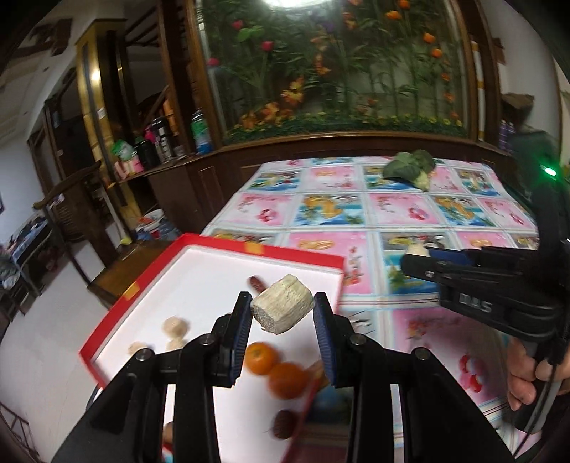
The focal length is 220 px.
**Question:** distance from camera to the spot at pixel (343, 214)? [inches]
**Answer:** 15.1 inches

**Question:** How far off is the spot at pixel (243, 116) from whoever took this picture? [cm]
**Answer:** 127.3 centimetres

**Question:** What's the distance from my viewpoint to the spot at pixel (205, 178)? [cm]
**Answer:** 141.3 centimetres

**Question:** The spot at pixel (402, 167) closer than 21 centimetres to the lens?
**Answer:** nope

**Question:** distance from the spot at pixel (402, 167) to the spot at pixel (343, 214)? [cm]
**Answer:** 21.3 centimetres

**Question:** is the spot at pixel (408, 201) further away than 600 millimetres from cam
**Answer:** nope

